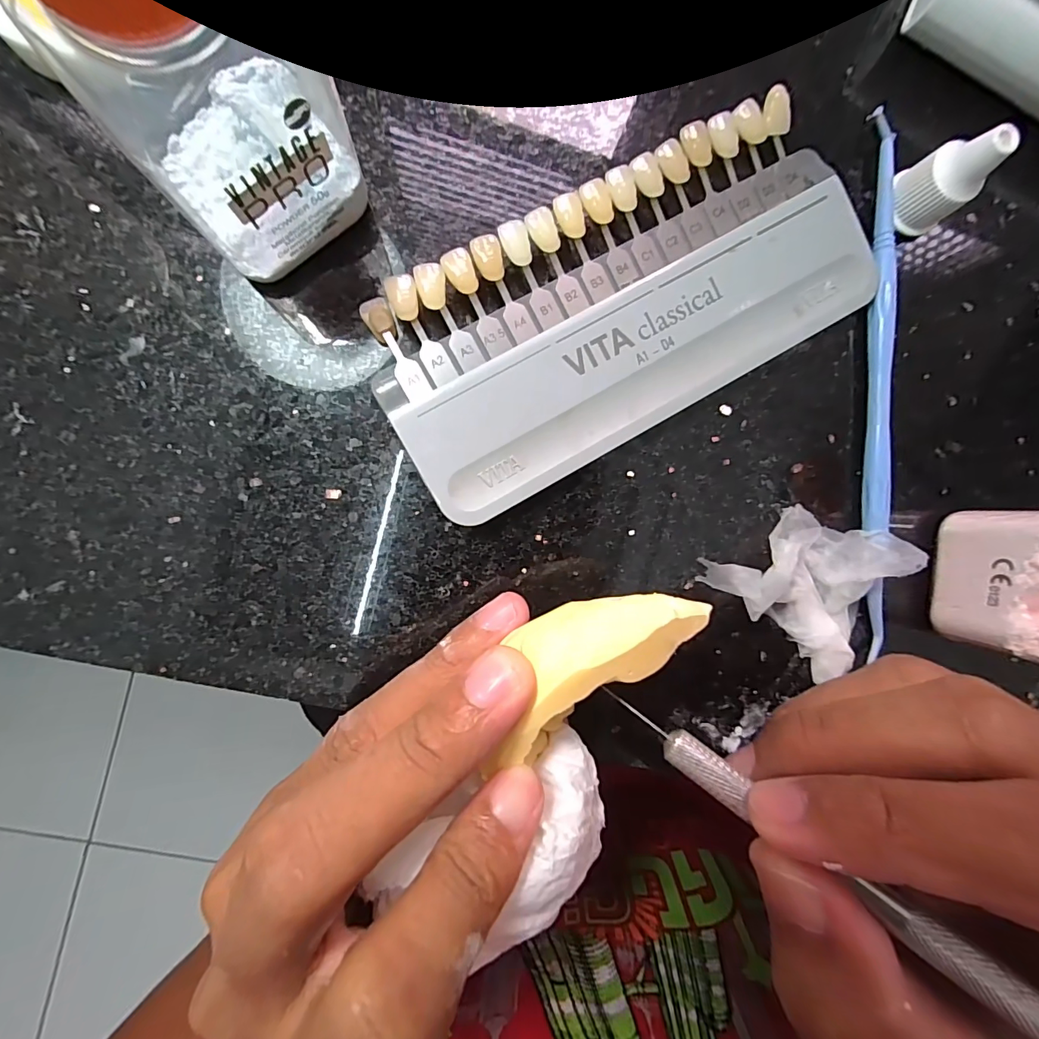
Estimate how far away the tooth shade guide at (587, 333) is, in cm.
13.1
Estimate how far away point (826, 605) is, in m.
0.129
